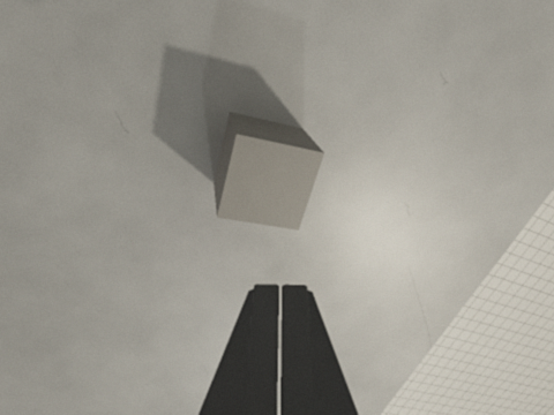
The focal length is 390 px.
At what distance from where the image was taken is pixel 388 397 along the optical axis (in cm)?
29.9

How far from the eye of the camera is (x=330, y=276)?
235 millimetres

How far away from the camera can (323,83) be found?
0.182m

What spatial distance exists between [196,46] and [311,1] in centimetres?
5.2

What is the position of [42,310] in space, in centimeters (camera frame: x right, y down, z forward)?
(-12.7, 5.6, 21.0)

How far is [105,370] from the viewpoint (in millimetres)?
237

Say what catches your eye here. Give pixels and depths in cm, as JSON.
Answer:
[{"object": "block", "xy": [266, 172], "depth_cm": 15.7}]

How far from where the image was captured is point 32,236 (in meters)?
0.190

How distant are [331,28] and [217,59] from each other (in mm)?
52

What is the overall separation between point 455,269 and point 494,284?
1.323 m

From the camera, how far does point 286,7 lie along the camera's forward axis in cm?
16.5

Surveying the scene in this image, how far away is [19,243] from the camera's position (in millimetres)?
191

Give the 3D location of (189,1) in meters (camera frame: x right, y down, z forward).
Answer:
(-0.035, -0.083, 0.157)

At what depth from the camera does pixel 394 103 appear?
0.633 ft

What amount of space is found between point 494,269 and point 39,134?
147.1 cm
